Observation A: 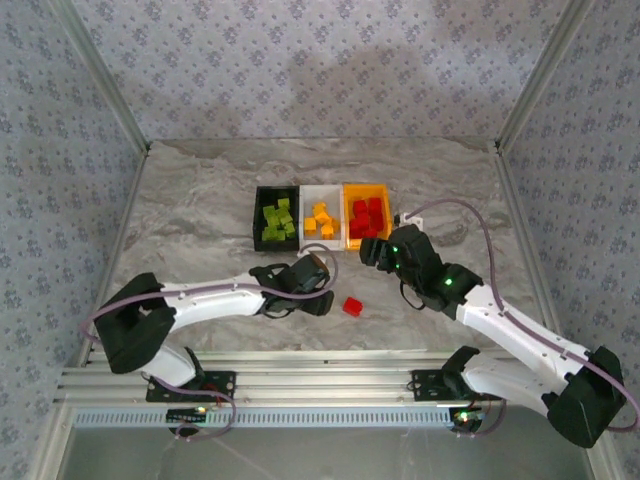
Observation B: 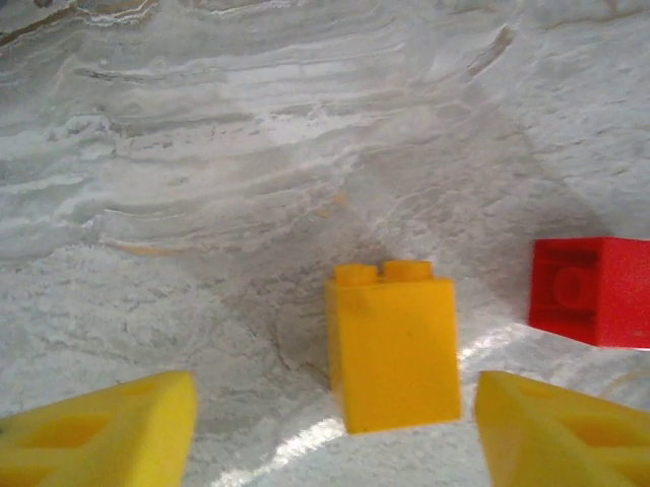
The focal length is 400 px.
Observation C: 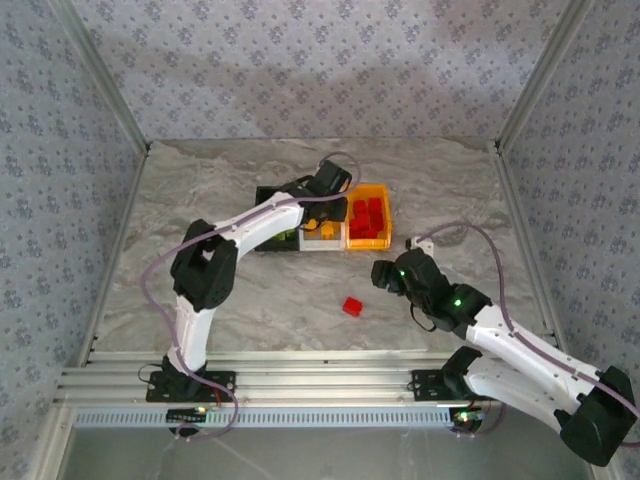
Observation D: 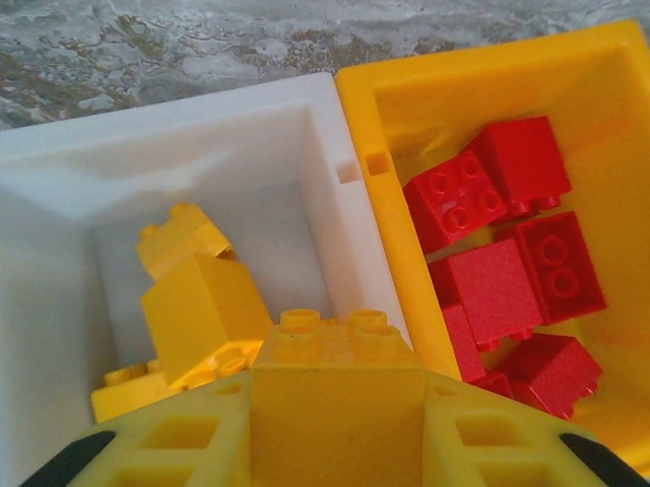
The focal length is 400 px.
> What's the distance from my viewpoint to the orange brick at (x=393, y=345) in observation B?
10.4 cm.
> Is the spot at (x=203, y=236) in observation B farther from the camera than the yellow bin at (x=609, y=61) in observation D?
No.
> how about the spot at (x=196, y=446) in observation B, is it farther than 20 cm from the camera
No.
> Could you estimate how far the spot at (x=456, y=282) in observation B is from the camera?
13.9 cm.
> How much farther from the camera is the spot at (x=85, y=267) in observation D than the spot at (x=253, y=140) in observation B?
3.8 cm.
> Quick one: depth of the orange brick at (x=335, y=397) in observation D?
7.2 cm.
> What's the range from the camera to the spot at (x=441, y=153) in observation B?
13.9 cm.
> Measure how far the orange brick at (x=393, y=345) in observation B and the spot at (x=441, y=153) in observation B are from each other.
7.2 cm.
